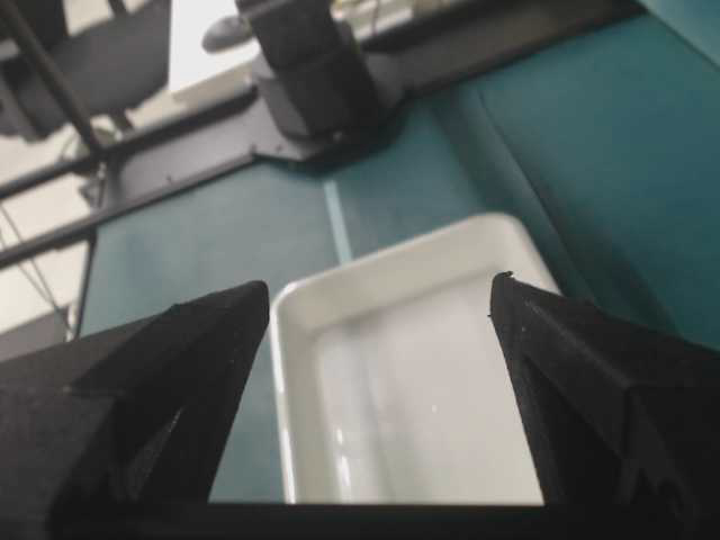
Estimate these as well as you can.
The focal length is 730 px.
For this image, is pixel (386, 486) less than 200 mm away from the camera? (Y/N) N
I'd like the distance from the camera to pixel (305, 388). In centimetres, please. 57.2 cm
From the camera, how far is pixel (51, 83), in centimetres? 92.1 cm
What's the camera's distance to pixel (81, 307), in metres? 0.751 m
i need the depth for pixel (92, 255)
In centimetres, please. 82.1 cm
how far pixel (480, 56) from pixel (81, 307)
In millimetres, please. 515 mm
